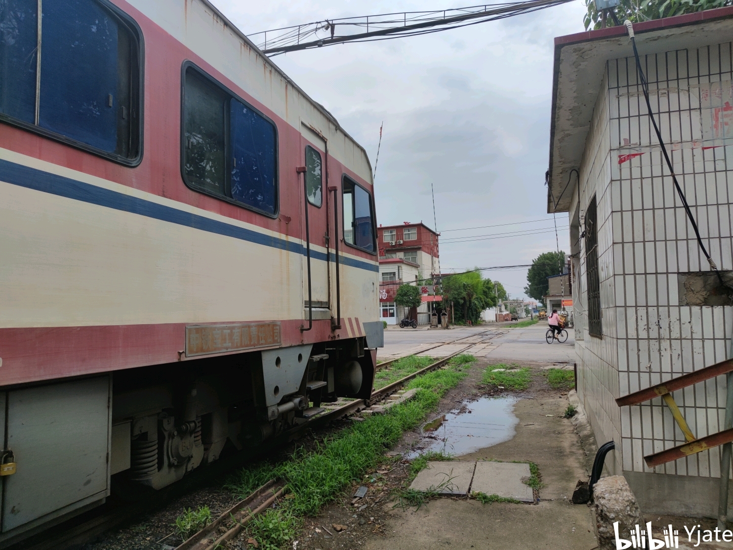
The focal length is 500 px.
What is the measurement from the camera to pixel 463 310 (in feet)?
167

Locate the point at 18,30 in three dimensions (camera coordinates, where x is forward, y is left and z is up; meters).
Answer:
(2.27, 1.60, 1.12)

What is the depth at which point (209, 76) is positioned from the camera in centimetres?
360

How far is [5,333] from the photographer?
2.08m

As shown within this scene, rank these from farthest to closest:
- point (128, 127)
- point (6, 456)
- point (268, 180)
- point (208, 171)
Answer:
1. point (268, 180)
2. point (208, 171)
3. point (128, 127)
4. point (6, 456)

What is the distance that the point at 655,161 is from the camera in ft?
11.5

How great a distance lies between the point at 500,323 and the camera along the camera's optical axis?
60750mm

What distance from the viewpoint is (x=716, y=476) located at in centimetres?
325

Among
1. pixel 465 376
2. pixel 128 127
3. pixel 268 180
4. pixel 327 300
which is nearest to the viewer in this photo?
pixel 128 127

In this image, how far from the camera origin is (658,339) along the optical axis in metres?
3.44

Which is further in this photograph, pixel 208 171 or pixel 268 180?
pixel 268 180

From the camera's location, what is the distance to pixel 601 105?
409cm

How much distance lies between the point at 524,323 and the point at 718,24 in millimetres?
56255

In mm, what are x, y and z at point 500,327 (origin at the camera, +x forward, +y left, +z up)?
(45094, -12197, -4819)

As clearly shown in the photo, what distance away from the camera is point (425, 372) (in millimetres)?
11922

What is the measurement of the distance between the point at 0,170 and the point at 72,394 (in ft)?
3.58

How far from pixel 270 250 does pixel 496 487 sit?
2.82 metres

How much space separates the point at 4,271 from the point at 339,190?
13.4 feet

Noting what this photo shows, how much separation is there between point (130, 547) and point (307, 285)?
2518 millimetres

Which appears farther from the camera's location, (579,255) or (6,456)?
(579,255)

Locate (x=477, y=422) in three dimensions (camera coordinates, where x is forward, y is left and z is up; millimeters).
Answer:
(7180, -1604, -2133)

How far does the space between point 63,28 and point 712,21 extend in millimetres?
3842

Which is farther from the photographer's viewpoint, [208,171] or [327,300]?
[327,300]
